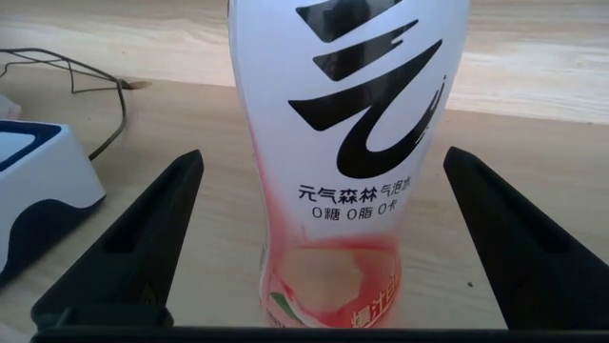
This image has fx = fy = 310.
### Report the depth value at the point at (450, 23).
It's about 6.7 centimeters away.

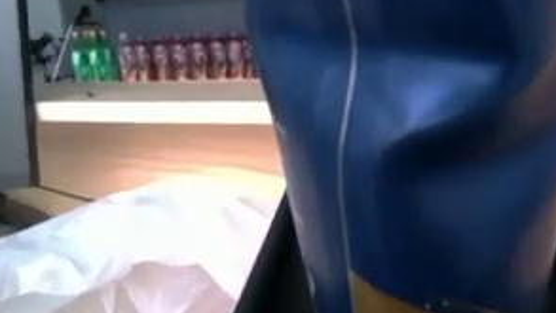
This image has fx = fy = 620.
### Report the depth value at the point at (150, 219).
It's about 41.1 centimeters away.

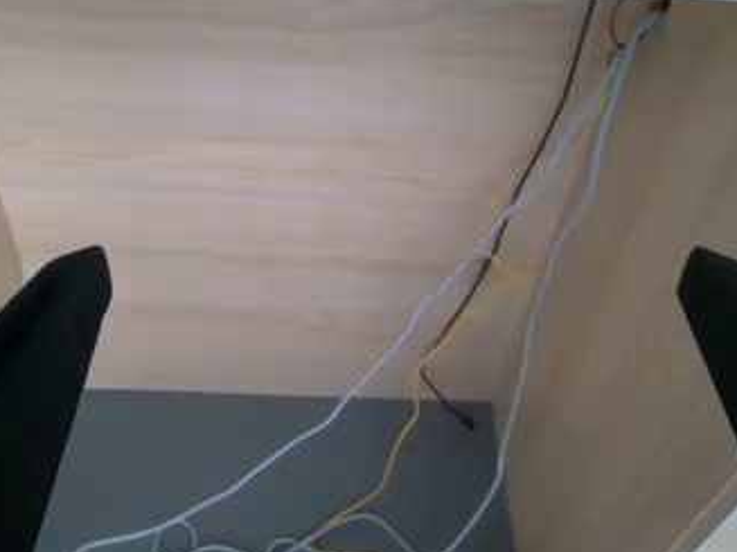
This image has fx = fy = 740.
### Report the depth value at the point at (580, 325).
It's about 94.6 centimeters away.

